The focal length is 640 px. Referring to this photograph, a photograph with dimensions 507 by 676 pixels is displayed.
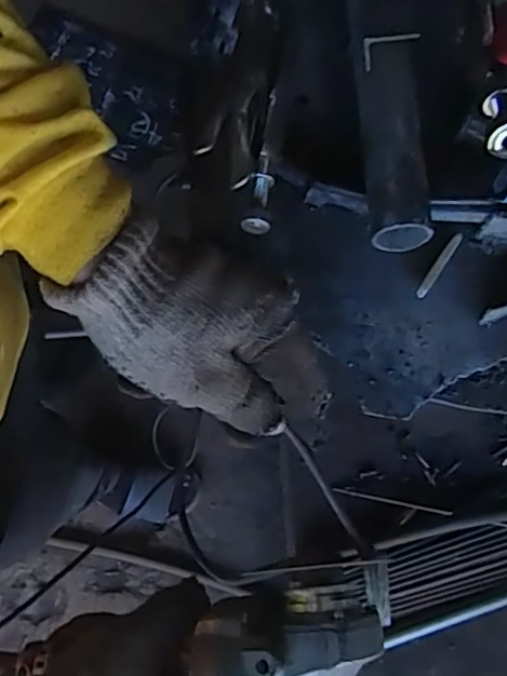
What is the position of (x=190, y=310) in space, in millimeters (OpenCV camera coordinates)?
(-27, -12, 272)

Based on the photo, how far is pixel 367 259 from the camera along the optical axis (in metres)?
0.379

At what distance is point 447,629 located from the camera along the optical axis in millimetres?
615

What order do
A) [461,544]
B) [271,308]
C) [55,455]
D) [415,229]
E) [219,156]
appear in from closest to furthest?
[271,308]
[415,229]
[219,156]
[55,455]
[461,544]

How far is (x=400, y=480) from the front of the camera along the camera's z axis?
665 millimetres

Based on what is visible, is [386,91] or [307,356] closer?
[307,356]

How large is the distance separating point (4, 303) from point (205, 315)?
11.0cm

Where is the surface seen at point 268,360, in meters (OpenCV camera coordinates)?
(0.007, 0.010, 0.297)

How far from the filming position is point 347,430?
68.2cm

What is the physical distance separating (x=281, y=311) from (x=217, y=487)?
911 mm

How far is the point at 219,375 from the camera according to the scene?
0.285 meters

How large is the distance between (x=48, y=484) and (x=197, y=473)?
2.153 ft

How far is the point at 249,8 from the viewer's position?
30.2cm

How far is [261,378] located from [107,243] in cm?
9.6

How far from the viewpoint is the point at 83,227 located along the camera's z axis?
26.5cm

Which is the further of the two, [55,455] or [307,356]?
[55,455]

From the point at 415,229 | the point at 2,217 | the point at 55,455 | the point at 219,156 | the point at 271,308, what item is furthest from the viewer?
the point at 55,455

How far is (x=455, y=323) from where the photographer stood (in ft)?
1.223

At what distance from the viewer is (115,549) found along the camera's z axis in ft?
3.664

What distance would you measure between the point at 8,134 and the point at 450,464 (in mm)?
559

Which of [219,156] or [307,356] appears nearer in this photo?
[307,356]

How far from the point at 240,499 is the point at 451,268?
863mm

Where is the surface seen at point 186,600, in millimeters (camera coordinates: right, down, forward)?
(-39, 153, 366)
